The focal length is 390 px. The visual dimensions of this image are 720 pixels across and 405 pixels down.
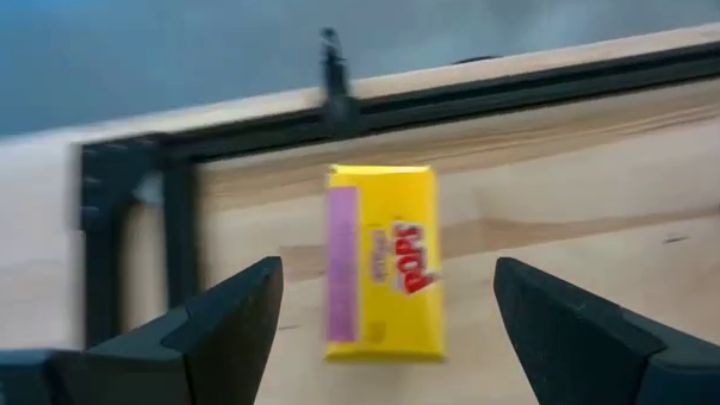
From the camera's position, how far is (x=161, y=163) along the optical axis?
25.8 centimetres

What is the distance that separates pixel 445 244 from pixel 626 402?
0.196 m

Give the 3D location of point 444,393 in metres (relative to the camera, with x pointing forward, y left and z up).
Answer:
(0.235, -0.052, -0.118)

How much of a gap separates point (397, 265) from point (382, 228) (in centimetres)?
1.4

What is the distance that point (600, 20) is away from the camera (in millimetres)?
296

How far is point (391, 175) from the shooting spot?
144 mm

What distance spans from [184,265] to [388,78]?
19.2 cm

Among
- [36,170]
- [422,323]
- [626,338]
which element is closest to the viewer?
[626,338]

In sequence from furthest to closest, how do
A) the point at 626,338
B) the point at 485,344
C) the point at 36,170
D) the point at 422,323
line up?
the point at 36,170 > the point at 485,344 > the point at 422,323 > the point at 626,338

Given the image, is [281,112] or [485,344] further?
[281,112]

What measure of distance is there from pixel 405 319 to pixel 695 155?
0.268 metres

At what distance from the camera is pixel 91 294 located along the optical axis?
243 mm

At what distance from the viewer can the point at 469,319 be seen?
9.64 inches

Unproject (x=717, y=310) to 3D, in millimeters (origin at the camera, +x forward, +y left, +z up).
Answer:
(242, -227, -69)

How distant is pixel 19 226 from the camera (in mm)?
261

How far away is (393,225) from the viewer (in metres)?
0.138

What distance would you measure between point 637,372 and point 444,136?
0.230m

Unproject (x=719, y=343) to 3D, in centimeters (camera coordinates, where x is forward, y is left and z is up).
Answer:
(23.7, -22.4, -8.8)

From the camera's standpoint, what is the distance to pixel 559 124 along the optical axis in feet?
0.908

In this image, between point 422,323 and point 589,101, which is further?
point 589,101

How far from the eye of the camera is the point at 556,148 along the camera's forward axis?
273 mm

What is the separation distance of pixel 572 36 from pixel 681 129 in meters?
0.101

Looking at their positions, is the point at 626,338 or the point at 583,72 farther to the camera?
the point at 583,72
